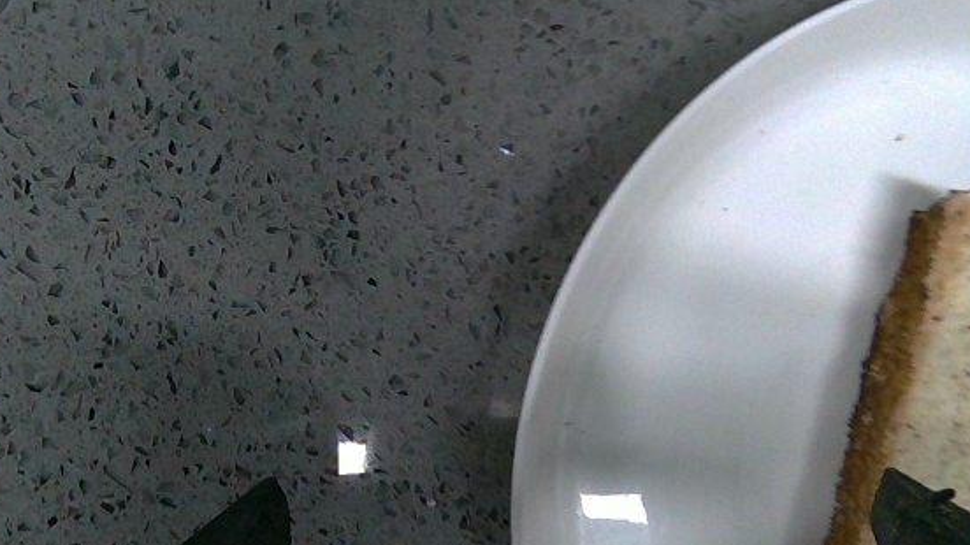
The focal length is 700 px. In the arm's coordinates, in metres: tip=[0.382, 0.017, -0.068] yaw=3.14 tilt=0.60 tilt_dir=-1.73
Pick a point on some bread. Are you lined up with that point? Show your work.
Bread: at (962, 408)
Going straight down, the gripper lands at: (552, 484)
Offset right in the image ≈ 0.073 m
Offset up in the image ≈ 0.015 m
Image right, in the arm's axes = (cos(yaw), sin(yaw)) = (cos(3.14), sin(3.14)) = (-1.000, 0.002)
Image up, in the arm's axes = (-sin(yaw), cos(yaw)) = (-0.002, -1.000)
Move = offset right · image right + offset up · image up = 0.073 · (-1.000, 0.002) + 0.015 · (-0.002, -1.000) = (-0.073, -0.015) m
Target = tip + move = (0.382, 0.017) + (-0.073, -0.015) = (0.309, 0.002) m
Length of the move = √((-0.073)² + (-0.015)²) = 0.075 m
Lined up (within 0.02 m)? 0.075 ≥ 0.02, so no
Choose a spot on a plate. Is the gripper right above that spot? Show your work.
Plate: at (693, 387)
Going straight down, the gripper lands at: (552, 484)
Offset right in the image ≈ 0.028 m
Offset up in the image ≈ 0.018 m
Image right, in the arm's axes = (cos(yaw), sin(yaw)) = (cos(3.14), sin(3.14)) = (-1.000, 0.002)
Image up, in the arm's axes = (-sin(yaw), cos(yaw)) = (-0.002, -1.000)
Move = offset right · image right + offset up · image up = 0.028 · (-1.000, 0.002) + 0.018 · (-0.002, -1.000) = (-0.028, -0.018) m
Target = tip + move = (0.382, 0.017) + (-0.028, -0.018) = (0.354, -0.001) m
Length of the move = √((-0.028)² + (-0.018)²) = 0.033 m
Lined up (within 0.02 m)? 0.033 ≥ 0.02, so no
